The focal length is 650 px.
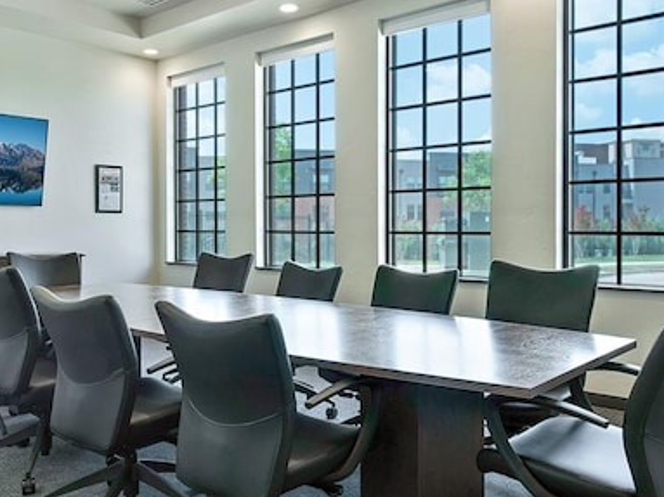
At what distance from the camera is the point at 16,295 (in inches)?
115

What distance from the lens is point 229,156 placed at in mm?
6565

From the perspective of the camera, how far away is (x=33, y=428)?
3.26 metres

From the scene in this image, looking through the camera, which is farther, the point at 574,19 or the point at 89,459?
the point at 574,19

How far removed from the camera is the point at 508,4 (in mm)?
4582

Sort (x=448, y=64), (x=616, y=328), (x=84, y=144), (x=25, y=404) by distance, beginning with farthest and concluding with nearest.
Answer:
1. (x=84, y=144)
2. (x=448, y=64)
3. (x=616, y=328)
4. (x=25, y=404)

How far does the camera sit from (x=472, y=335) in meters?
2.71

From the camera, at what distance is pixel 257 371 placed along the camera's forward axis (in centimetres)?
192

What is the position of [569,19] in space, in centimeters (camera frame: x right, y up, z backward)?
(163, 157, -449)

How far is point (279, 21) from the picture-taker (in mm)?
5978

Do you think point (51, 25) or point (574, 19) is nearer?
point (574, 19)

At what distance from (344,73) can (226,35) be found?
1574mm

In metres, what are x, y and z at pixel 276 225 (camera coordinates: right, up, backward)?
(-0.56, 0.23, -6.41)

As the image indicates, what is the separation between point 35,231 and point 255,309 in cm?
372

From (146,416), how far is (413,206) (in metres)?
3.30

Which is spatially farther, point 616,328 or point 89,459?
point 616,328

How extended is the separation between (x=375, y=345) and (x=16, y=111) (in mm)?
5041

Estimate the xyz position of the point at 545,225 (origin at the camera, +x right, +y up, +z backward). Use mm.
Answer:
(1451, 157, -4494)

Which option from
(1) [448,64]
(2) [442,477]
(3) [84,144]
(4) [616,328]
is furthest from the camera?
(3) [84,144]

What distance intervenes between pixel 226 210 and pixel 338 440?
4.68 m

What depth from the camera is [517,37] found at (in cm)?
455

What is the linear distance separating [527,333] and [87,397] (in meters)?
1.80

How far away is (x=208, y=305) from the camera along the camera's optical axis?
12.0ft
